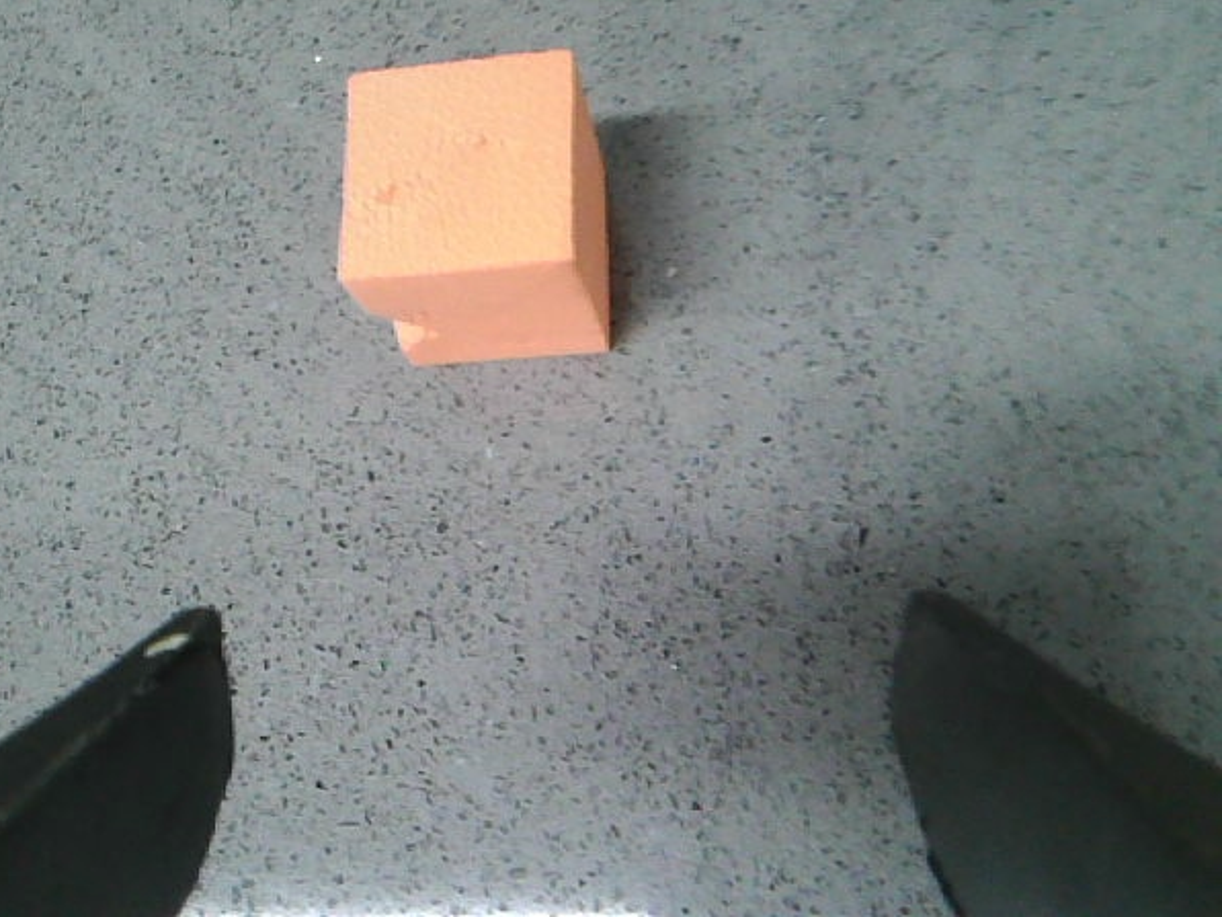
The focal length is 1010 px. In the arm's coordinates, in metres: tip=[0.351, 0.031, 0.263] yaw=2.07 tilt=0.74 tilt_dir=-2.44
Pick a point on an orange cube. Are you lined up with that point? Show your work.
Orange cube: pixel (472, 245)
Going straight down, the gripper lands at: (695, 736)
Error right in the image ~ -0.040 m
Error up in the image ~ 0.110 m
Image right, in the arm's axes = (cos(yaw), sin(yaw)) = (cos(2.07), sin(2.07)) = (-0.479, 0.878)
Image up, in the arm's axes = (-sin(yaw), cos(yaw)) = (-0.878, -0.479)
Move = error right * image right + error up * image up = -0.040 * (-0.479, 0.878) + 0.110 * (-0.878, -0.479) = (-0.077, -0.088) m
Target = tip + move = (0.351, 0.031) + (-0.077, -0.088) = (0.274, -0.057) m
Distance to move = sqrt((-0.077)**2 + (-0.088)**2) = 0.117 m
Lined up (within 0.02 m)? 0.117 >= 0.02, so no
